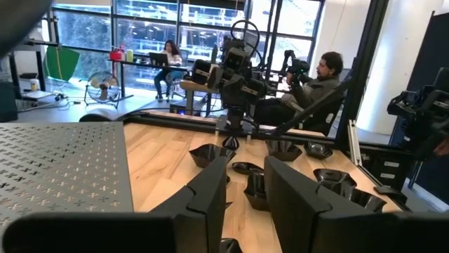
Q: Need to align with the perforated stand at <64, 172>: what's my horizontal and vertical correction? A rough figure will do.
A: left: 6in and down: 2in
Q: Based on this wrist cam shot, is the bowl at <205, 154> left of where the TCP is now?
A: yes
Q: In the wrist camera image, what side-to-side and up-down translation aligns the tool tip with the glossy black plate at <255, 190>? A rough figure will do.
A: right: 2in and down: 7in
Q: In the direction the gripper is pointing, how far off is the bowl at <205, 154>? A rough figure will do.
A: 16in
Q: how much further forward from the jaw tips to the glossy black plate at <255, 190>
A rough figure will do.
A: 10in
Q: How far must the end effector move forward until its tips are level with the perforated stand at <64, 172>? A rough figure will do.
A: 3in
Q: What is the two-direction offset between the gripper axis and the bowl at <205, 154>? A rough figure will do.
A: left: 2in and down: 8in
